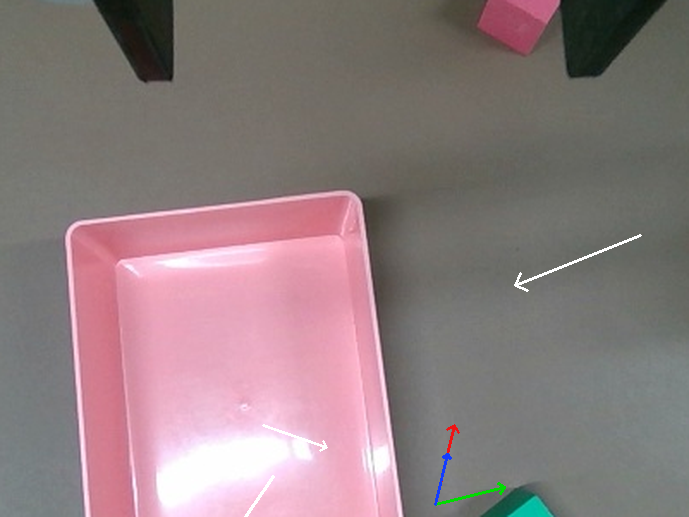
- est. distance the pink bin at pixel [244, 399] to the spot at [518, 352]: 26.1 cm
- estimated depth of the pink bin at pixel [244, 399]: 60.6 cm
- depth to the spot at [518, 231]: 65.7 cm
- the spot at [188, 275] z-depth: 63.0 cm
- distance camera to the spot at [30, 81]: 66.7 cm
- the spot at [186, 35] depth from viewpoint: 68.6 cm
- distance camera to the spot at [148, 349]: 61.2 cm
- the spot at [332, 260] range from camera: 64.0 cm
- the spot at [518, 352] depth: 63.0 cm
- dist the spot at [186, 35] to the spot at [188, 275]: 24.9 cm
